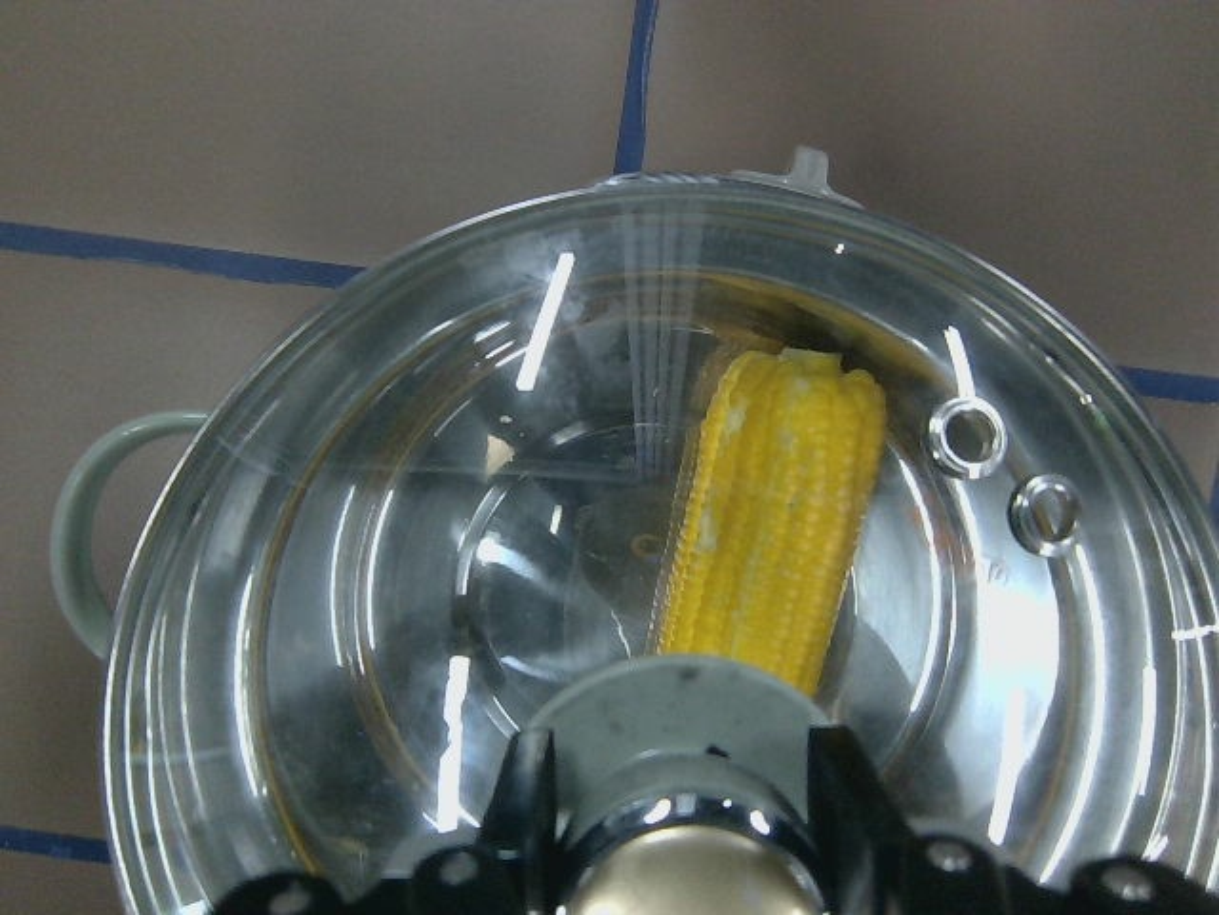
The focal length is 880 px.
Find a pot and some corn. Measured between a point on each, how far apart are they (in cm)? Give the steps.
Pot: pixel (404, 534), depth ≈ 27.0 cm
Corn: pixel (793, 427), depth ≈ 23.6 cm
Difference in the image plane ≈ 11.6 cm
Depth difference = 27.0 − 23.6 = 3.4 cm
Total distance = √(difference in the image plane² + depth difference²) = √(11.6² + 3.4²) = 12.1 cm
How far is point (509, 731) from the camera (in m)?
0.29
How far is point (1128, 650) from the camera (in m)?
0.20
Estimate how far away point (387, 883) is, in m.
0.11
